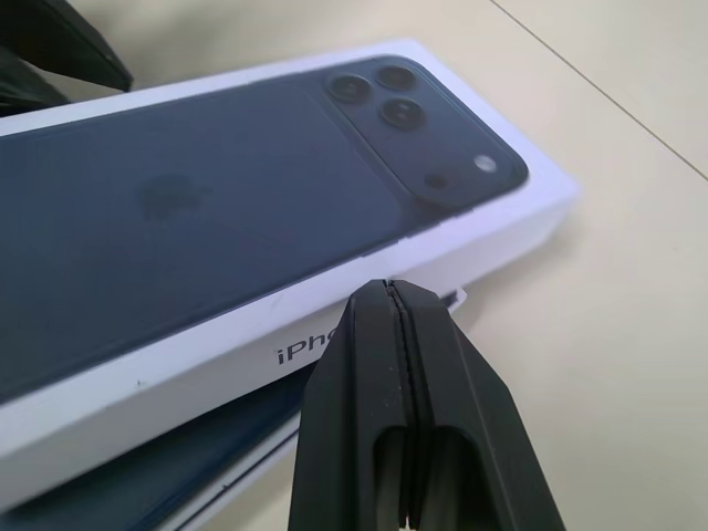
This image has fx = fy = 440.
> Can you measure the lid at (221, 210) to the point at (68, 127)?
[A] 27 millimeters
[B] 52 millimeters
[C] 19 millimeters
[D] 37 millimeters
B
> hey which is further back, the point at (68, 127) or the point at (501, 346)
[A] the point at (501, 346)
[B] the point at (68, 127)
A
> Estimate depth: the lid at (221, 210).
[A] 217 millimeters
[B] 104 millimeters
B
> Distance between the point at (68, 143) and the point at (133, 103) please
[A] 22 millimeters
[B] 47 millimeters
A
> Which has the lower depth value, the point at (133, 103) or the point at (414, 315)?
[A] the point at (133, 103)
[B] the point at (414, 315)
B
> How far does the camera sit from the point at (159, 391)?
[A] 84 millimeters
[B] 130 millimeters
A
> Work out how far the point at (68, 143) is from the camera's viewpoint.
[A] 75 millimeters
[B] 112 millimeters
B
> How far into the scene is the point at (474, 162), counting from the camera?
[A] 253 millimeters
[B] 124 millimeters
B
